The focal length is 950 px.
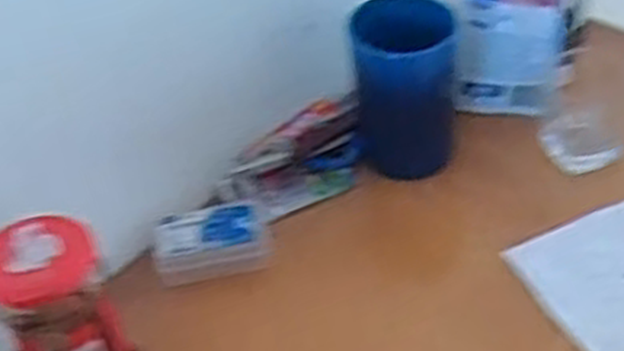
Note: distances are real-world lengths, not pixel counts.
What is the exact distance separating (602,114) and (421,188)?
169 millimetres

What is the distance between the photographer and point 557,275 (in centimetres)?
67.5

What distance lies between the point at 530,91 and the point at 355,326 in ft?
0.906

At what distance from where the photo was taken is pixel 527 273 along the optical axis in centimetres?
68.2

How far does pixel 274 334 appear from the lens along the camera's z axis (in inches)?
26.45

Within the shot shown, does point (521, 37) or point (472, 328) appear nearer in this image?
point (472, 328)

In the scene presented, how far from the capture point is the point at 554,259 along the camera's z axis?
688 millimetres

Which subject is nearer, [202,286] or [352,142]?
[202,286]

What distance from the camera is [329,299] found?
0.694 m

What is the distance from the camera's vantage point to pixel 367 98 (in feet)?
2.471

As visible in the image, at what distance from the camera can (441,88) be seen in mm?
756

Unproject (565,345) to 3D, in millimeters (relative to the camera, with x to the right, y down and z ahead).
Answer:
(175, 118, 637)

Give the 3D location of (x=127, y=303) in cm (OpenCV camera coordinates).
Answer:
(-13.2, 9.3, 70.8)

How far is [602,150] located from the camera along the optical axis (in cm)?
76.6

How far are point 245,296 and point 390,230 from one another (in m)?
0.126

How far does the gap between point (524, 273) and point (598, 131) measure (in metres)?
0.167

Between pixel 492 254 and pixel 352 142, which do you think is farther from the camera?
pixel 352 142

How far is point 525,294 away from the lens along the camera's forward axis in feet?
2.228

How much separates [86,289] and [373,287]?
0.218 metres

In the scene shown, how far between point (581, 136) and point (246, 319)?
0.319 meters

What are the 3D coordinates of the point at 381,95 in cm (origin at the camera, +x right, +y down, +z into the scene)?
(5.4, -6.2, 74.0)
